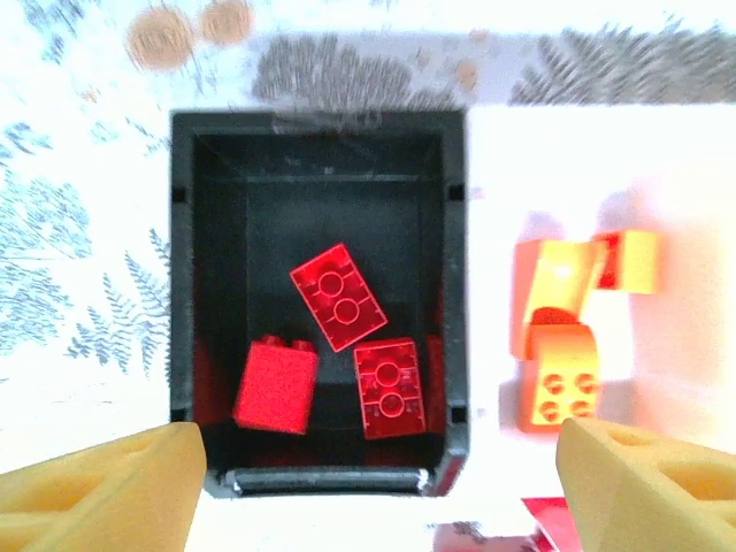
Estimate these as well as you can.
Query: Say someone nudges the white bin at pixel x=677, y=378 straight toward the middle of the picture. Would it slide right or left?
Result: left
Query: If one sentence says the white bin at pixel x=677, y=378 is not left of centre and another says the white bin at pixel x=677, y=378 is not right of centre, which sentence is correct, the first or the second?
Result: the first
